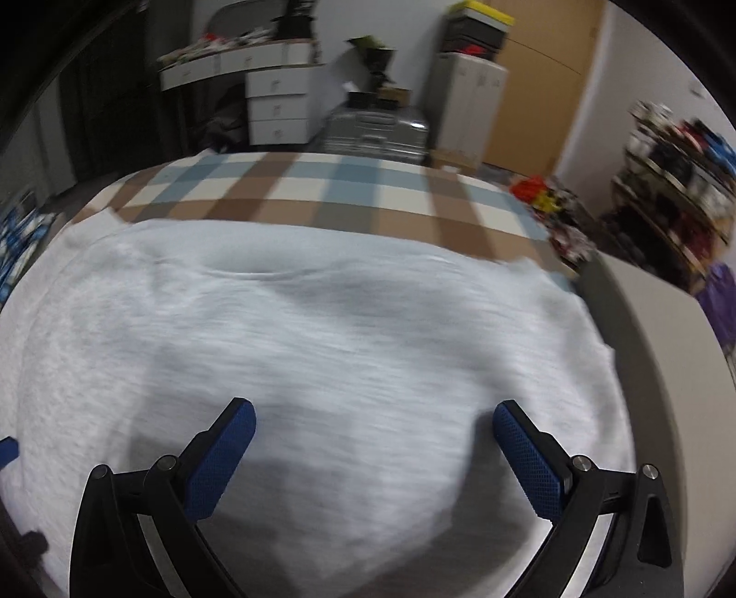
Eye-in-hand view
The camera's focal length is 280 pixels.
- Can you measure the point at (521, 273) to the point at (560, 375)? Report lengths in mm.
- about 81 mm
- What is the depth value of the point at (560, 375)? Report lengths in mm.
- about 140 mm
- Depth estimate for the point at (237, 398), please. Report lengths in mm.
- about 96 mm
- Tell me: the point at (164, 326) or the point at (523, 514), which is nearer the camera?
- the point at (523, 514)
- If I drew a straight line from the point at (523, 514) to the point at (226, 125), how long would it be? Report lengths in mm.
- about 1837 mm
